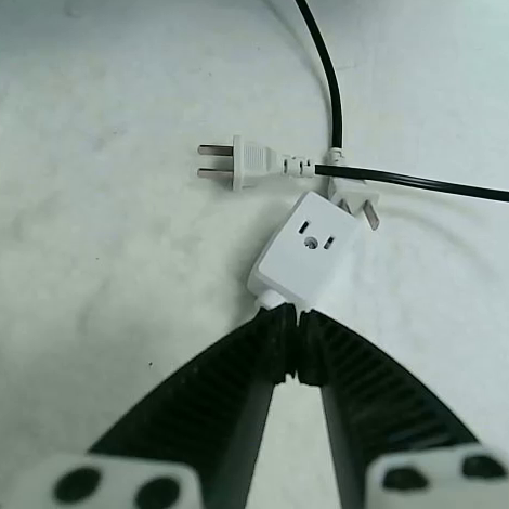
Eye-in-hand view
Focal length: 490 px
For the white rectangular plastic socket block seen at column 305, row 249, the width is 3.2 cm.
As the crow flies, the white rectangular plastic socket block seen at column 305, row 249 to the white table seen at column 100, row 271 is 8.8 cm.
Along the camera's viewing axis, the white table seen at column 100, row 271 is 20.9 cm out.
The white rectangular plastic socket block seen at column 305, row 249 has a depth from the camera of 22.0 cm.
